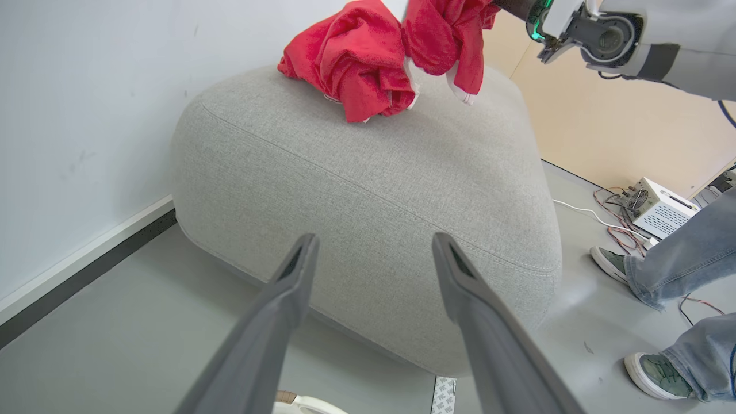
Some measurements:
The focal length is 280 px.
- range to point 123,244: 483 mm
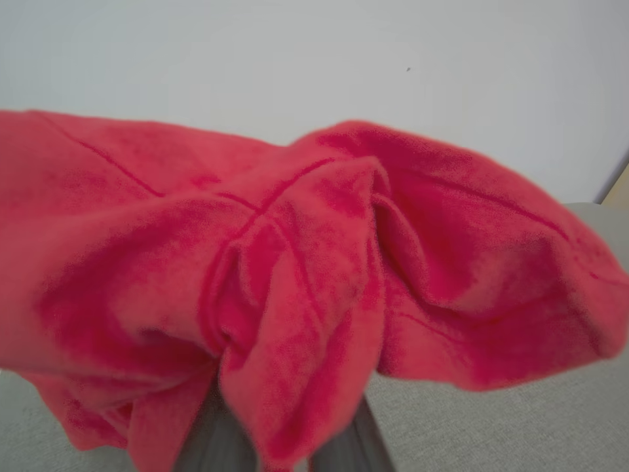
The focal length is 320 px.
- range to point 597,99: 634 mm
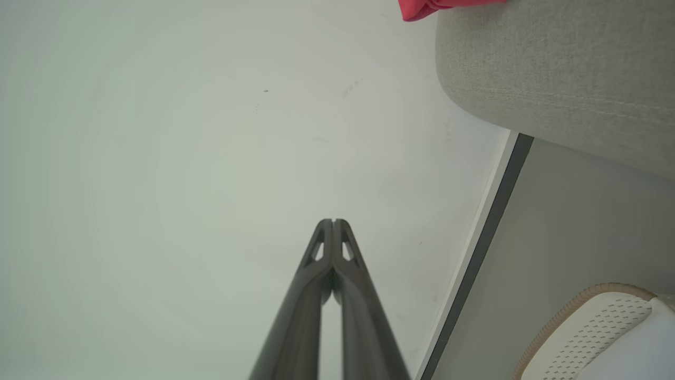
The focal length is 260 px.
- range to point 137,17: 434 mm
